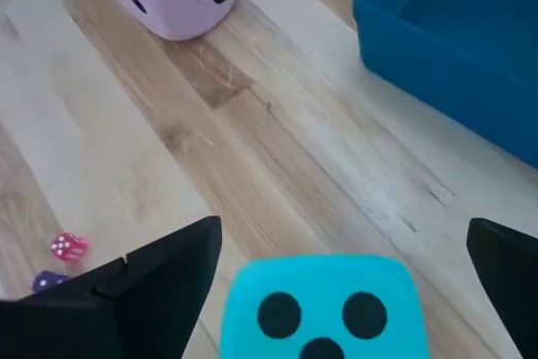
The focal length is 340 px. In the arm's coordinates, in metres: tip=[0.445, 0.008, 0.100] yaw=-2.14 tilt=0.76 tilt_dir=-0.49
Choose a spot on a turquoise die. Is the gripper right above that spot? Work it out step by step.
Turquoise die: at (322, 307)
Spot straight below the gripper: (346, 247)
Error right in the picture: about -0.010 m
Error up in the picture: about -0.023 m
Picture right, in the arm's axes = (cos(yaw), sin(yaw)) = (cos(-2.14), sin(-2.14)) = (-0.539, -0.842)
Picture up, in the arm's axes = (-sin(yaw), cos(yaw)) = (0.842, -0.539)
Move = error right * picture right + error up * picture up = -0.010 * (-0.539, -0.842) + (-0.023) * (0.842, -0.539) = (-0.014, 0.021) m
New position = tip + move = (0.445, 0.008) + (-0.014, 0.021) = (0.431, 0.029) m
Distance to move = sqrt((-0.014)^2 + 0.021^2) = 0.025 m
Lined up (within 0.02 m)? 0.025 >= 0.02, so no
